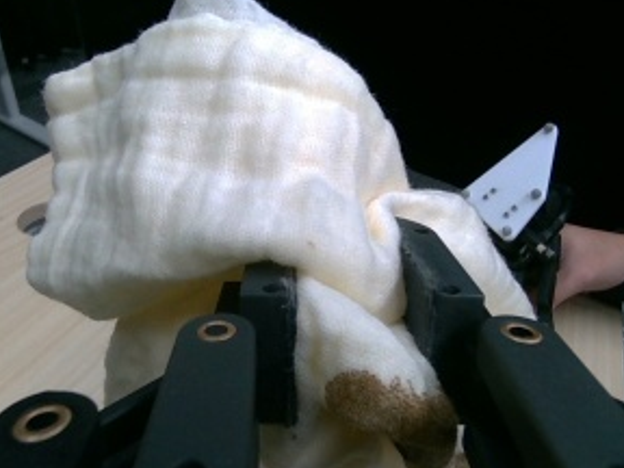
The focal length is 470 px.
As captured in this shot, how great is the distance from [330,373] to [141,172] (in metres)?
0.05

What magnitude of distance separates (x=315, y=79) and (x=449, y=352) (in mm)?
62

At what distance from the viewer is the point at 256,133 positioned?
0.09 meters

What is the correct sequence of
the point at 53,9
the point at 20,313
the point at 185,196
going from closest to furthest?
the point at 185,196 → the point at 20,313 → the point at 53,9

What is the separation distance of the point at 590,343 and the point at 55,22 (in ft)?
7.44

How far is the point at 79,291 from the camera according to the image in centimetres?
10.5

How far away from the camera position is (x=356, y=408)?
0.250 feet

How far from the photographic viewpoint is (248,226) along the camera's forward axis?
0.289 ft

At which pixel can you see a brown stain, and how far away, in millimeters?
(388, 408), 74 millimeters

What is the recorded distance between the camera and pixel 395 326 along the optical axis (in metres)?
0.09

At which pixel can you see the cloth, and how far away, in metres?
(219, 185), 0.092 metres

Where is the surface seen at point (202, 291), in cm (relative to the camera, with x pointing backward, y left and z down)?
(-10.3, 2.4, 1.3)

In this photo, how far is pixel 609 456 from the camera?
1.99 inches

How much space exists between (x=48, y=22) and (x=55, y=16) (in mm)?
39

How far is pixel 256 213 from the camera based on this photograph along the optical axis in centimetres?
8.9

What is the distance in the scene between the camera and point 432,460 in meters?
0.08

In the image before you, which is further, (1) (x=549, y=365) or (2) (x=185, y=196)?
(2) (x=185, y=196)

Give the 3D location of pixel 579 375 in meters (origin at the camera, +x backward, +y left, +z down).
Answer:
(-0.063, -0.035, 0.019)

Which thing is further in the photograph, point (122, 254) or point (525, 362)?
point (122, 254)
